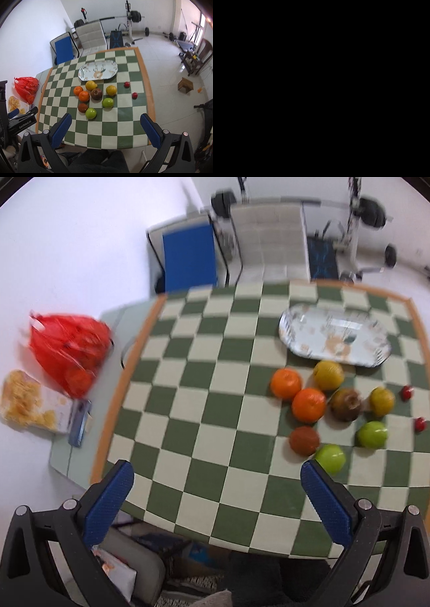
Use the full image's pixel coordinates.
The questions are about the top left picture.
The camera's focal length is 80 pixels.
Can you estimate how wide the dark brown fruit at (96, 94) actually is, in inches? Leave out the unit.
2.8
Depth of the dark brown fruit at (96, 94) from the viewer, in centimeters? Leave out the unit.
45.2
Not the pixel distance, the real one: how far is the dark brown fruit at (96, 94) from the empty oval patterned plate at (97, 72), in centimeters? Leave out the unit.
19.1
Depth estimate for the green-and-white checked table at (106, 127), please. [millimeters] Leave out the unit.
417
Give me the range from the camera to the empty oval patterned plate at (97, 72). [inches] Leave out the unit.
22.5
